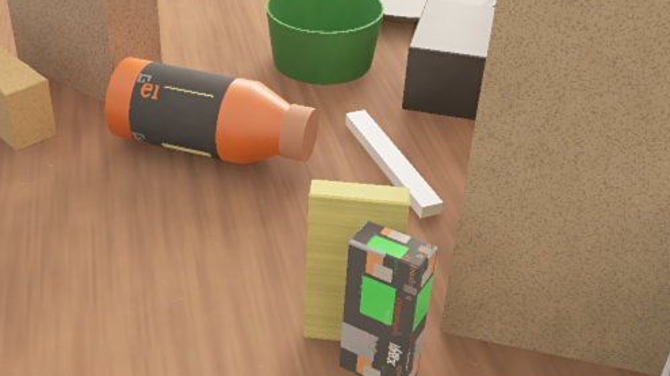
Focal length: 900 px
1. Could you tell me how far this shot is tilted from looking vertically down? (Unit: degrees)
around 54°
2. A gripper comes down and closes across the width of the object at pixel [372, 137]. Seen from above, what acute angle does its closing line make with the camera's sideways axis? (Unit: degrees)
around 25°
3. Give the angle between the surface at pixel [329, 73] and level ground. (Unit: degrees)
around 82°
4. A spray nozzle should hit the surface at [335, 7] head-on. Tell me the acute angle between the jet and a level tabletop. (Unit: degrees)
around 7°
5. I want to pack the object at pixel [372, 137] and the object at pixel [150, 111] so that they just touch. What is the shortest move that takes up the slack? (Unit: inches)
around 1.3 inches
